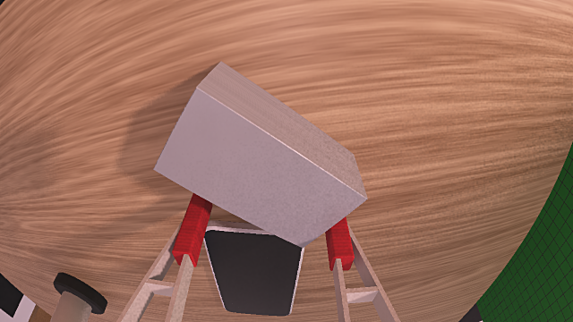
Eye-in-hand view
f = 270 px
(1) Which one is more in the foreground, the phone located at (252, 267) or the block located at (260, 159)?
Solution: block
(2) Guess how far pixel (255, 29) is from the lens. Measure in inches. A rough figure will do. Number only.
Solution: 4
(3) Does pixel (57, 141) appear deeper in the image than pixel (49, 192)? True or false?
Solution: False
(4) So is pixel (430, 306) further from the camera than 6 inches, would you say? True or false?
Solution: True
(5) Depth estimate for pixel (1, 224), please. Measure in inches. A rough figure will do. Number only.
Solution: 8
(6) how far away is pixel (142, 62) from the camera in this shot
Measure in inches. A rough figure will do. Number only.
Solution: 4
